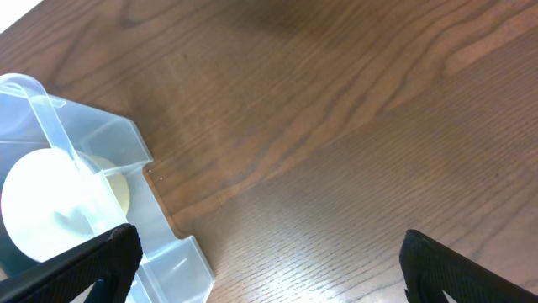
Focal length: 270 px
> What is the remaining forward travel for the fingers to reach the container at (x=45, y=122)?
4.9 inches forward.
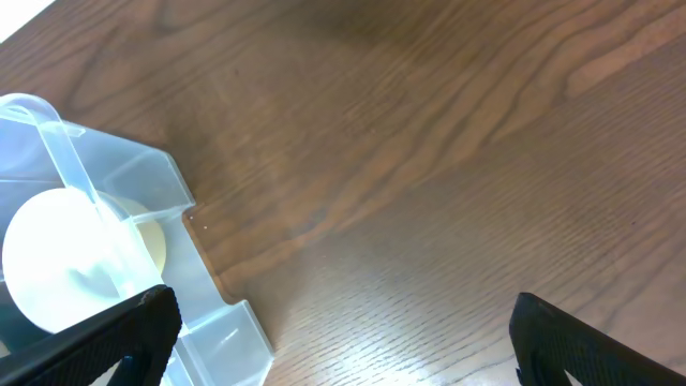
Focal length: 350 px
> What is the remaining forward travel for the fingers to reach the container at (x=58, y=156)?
4.9 inches forward.
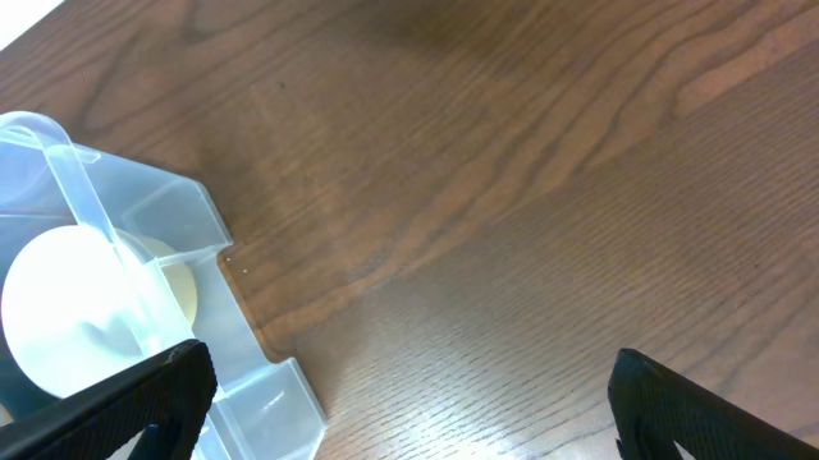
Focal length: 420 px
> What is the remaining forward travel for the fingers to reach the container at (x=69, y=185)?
4.9 inches forward.
